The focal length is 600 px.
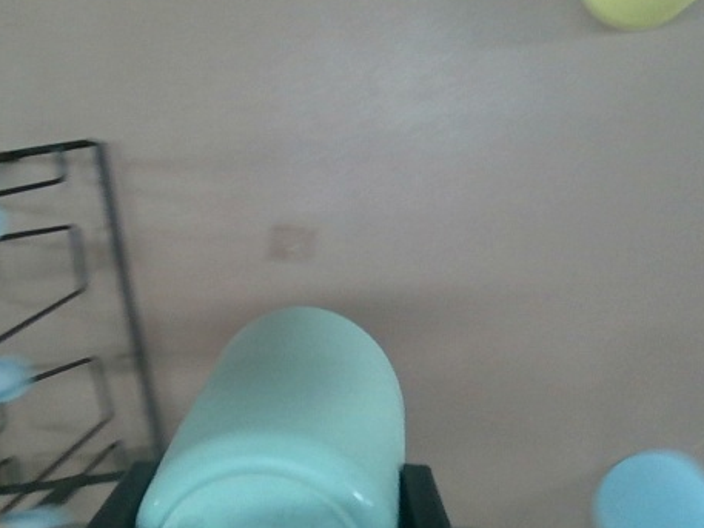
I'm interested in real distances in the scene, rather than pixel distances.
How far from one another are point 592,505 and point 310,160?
0.301 meters

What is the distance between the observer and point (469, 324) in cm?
39.6

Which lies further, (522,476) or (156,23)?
(522,476)

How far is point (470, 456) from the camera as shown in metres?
0.406

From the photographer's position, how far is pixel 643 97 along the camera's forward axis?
38.0 centimetres

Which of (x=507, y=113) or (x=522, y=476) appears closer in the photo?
(x=507, y=113)

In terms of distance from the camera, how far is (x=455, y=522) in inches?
16.20

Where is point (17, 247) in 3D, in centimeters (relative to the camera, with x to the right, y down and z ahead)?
(-22.5, -1.1, 38.9)

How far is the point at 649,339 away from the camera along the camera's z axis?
15.62 inches

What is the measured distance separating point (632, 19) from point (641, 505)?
295mm

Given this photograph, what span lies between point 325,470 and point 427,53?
314mm

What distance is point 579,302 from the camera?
1.292ft

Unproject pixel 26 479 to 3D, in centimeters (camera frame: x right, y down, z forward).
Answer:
(-23.1, 15.4, 40.8)

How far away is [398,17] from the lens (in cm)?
37.3

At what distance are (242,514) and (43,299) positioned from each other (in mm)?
334

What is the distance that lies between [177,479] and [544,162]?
326 mm

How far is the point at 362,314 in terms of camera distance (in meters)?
0.395

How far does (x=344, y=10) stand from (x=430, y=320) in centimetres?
20.5

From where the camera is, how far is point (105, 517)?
123mm

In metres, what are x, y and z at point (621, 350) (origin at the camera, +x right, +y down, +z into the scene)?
(0.177, 0.057, 0.398)
